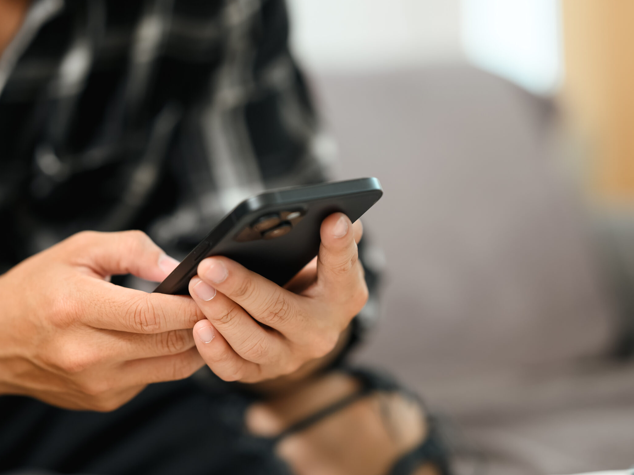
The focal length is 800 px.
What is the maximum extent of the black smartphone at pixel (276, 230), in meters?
0.138 m

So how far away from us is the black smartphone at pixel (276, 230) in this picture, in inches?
17.2 in

